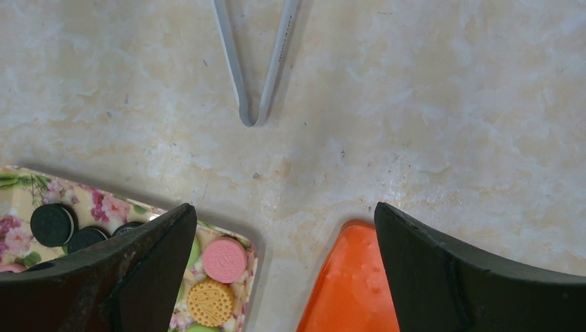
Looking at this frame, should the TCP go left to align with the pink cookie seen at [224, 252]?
Yes
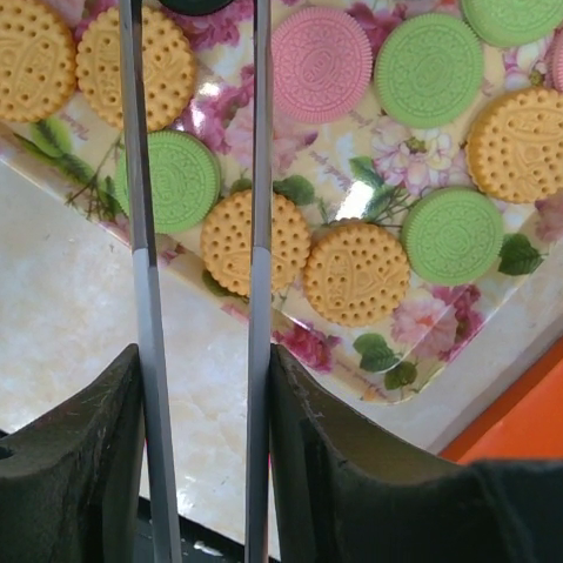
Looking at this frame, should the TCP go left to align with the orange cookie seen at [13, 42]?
Yes
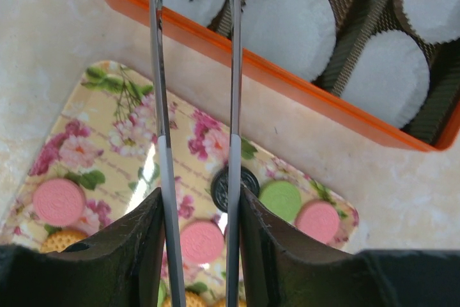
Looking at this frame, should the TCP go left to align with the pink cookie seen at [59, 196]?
Yes
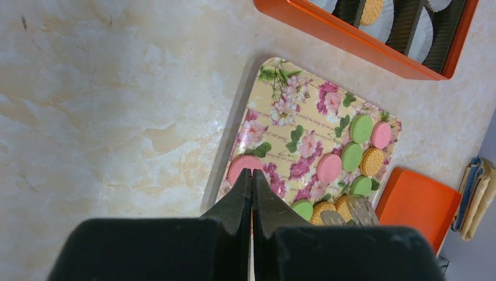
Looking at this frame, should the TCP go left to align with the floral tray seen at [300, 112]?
No
